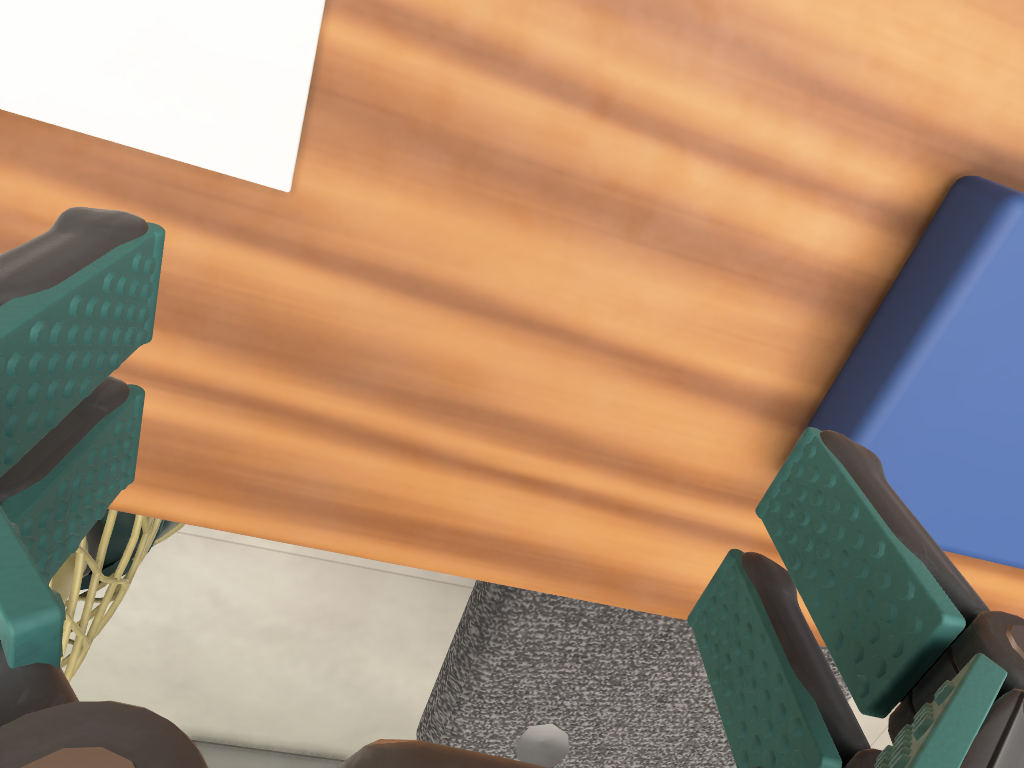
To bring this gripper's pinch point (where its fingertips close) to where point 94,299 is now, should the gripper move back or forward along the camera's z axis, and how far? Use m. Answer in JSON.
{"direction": "back", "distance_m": 0.038}

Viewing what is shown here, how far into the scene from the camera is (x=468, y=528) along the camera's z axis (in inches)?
16.83

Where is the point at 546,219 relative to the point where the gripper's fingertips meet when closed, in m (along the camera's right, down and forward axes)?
(0.024, -0.088, 0.205)

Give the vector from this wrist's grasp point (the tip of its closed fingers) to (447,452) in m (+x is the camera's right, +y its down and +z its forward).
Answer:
(-0.027, 0.025, 0.265)

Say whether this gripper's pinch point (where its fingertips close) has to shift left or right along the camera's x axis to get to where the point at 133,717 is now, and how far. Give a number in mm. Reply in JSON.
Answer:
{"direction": "left", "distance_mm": 16}

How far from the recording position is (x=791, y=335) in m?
0.38

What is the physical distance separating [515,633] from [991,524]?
18.85 inches

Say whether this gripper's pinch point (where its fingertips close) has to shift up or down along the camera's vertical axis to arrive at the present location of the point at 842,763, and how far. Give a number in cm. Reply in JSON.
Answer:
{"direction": "down", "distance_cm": 4.6}

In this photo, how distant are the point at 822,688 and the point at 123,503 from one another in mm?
386

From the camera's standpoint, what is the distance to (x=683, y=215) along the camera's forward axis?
0.34 metres

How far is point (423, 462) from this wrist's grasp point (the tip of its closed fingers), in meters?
0.27

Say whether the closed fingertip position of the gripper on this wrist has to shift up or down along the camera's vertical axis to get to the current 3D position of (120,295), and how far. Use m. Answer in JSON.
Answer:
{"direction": "up", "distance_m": 0.025}

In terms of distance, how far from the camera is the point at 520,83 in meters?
0.31

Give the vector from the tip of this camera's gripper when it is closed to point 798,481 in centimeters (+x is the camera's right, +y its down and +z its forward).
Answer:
(5.9, 0.5, -0.4)

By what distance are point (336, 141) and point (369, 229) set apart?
0.04 metres

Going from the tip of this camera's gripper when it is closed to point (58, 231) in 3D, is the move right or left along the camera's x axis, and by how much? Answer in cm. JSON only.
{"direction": "left", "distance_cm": 5.4}

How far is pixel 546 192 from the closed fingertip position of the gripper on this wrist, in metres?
0.22

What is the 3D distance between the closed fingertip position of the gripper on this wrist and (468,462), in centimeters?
27.1

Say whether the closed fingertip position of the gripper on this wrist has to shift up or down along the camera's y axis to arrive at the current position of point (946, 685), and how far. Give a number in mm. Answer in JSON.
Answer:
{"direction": "down", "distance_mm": 22}

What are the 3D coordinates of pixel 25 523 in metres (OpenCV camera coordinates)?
(-0.064, 0.018, 0.098)
